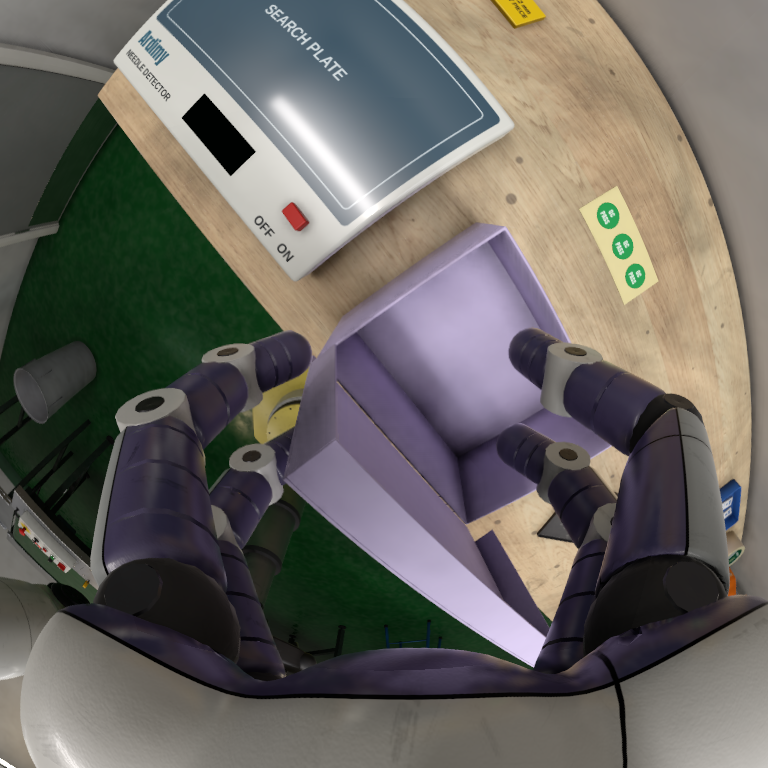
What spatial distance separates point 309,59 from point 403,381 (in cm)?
42.2

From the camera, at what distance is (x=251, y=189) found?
34.0 centimetres

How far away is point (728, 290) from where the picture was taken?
0.39m

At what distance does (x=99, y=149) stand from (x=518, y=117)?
1.75 m

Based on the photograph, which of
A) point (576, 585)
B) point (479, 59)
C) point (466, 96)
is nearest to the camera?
point (576, 585)

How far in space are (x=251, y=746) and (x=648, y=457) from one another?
10.2cm

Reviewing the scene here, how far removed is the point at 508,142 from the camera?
1.155 feet

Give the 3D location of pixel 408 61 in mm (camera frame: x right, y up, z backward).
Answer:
(25, 328, -269)

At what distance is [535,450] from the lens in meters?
0.18

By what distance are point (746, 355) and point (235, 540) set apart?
2.604ft

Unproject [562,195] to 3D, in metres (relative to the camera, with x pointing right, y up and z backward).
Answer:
(0.222, 0.234, -0.374)

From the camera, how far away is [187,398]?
0.12 meters

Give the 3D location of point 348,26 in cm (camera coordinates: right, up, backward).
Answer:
(-3.7, 37.5, -25.0)

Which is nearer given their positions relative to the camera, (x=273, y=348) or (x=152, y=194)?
(x=273, y=348)

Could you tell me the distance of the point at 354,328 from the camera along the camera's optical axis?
0.33 metres

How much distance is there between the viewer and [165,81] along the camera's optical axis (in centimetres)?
27.3

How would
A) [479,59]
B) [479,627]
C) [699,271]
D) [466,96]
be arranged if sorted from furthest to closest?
[699,271] → [479,59] → [466,96] → [479,627]

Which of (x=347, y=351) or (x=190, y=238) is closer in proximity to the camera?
(x=347, y=351)

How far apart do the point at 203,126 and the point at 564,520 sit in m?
0.48

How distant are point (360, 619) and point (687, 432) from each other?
115.13 inches

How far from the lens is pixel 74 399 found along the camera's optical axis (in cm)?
166.2

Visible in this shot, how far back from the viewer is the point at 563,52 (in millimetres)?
282

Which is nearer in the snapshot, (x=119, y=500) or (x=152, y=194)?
(x=119, y=500)
